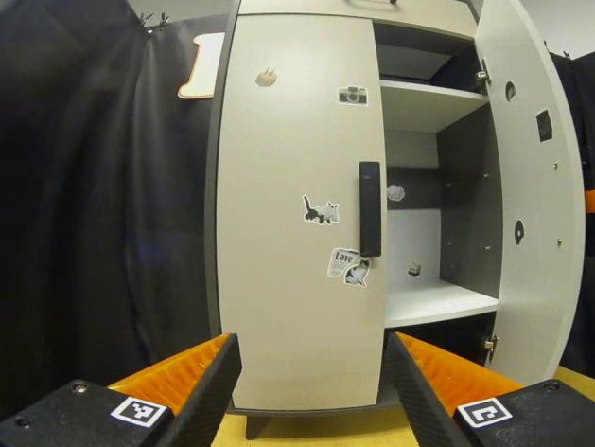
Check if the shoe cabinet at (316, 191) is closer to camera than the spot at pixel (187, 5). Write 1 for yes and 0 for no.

1

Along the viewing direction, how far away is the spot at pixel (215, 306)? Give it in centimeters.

42.7 cm.

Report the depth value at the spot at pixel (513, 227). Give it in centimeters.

42.3 cm.

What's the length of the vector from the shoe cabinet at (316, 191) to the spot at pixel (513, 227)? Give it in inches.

13.7 in.

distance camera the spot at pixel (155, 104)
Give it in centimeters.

80.3 cm.

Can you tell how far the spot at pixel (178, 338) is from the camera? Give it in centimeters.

86.4 cm.

